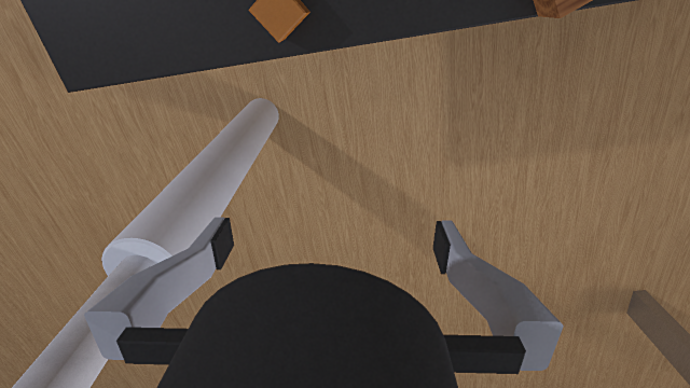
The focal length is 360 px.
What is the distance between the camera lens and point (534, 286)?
1.247 m

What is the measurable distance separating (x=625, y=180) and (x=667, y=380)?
105.8 cm

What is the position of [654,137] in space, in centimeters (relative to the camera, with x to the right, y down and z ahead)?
(85.2, -15.6, 98.2)

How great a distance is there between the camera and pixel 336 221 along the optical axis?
113.3cm

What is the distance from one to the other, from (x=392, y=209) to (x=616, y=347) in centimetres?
109.6

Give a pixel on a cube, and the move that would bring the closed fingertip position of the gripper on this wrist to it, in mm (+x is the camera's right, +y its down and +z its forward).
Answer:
[279,15], offset (-44, -154, 111)

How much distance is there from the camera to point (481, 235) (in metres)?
1.149

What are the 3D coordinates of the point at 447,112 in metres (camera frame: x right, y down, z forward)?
(0.277, -0.219, 0.960)

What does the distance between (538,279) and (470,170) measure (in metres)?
0.510

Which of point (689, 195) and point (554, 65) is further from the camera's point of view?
point (689, 195)

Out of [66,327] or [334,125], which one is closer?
[66,327]

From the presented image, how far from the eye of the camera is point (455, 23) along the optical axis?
0.302 metres

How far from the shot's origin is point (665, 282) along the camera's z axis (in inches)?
48.40

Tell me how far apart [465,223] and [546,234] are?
26.6cm

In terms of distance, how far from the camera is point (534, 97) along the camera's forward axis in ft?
3.072

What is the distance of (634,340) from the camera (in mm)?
1368

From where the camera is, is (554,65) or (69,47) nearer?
(69,47)

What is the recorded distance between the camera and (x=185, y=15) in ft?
0.995
